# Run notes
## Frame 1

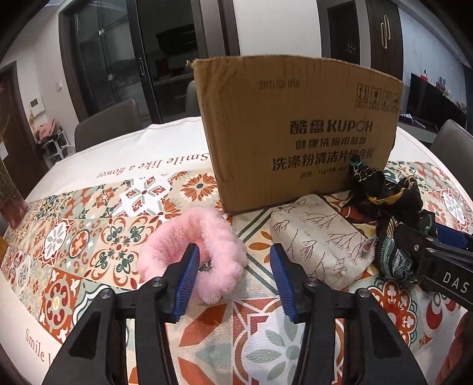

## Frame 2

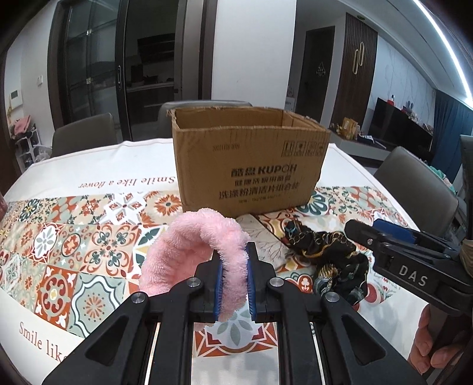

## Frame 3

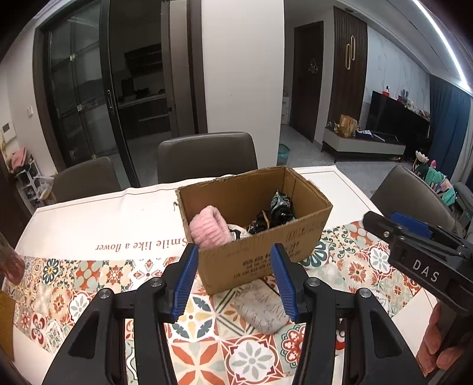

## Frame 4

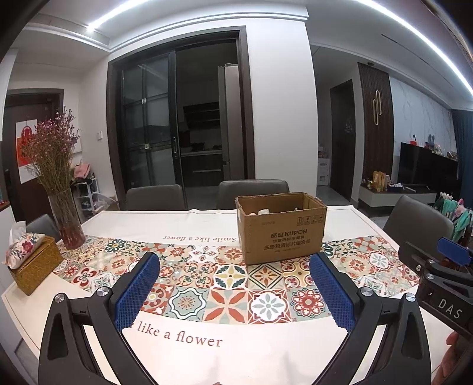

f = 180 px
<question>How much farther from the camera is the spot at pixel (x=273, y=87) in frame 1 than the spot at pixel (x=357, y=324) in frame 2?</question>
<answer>0.065 m.</answer>
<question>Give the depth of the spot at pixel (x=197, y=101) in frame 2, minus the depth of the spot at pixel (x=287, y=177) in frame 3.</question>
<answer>0.237 m.</answer>
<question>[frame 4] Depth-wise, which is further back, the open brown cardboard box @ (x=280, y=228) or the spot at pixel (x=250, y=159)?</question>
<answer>The spot at pixel (x=250, y=159).</answer>
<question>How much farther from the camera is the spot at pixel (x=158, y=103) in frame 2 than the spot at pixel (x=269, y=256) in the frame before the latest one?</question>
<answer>2.430 m.</answer>
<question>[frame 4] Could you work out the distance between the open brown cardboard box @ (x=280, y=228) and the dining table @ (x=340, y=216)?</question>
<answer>~0.436 m.</answer>
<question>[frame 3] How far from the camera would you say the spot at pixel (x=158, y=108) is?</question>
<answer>~2.681 m.</answer>
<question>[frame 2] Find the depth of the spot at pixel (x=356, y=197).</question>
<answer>~0.377 m.</answer>
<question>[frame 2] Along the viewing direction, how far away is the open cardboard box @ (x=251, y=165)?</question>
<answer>~0.235 m.</answer>
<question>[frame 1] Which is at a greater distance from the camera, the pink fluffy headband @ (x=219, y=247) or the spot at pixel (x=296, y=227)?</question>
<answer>The spot at pixel (x=296, y=227).</answer>
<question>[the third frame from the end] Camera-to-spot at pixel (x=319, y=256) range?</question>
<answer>~0.197 m.</answer>
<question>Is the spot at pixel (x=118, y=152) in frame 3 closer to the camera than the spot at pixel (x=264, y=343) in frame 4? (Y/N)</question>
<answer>N.</answer>
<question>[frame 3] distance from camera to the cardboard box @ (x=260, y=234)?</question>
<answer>~0.231 m.</answer>
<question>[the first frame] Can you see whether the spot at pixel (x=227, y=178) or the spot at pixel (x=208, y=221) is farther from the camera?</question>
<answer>The spot at pixel (x=227, y=178).</answer>
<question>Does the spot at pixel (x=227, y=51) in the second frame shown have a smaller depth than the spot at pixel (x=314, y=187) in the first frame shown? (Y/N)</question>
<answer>N.</answer>
